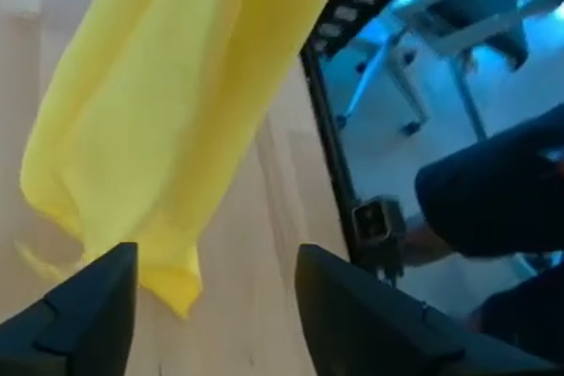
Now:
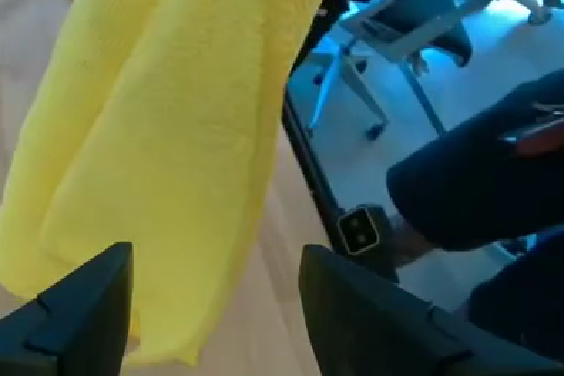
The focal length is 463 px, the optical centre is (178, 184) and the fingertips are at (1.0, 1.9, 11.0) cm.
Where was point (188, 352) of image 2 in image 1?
[179, 302]
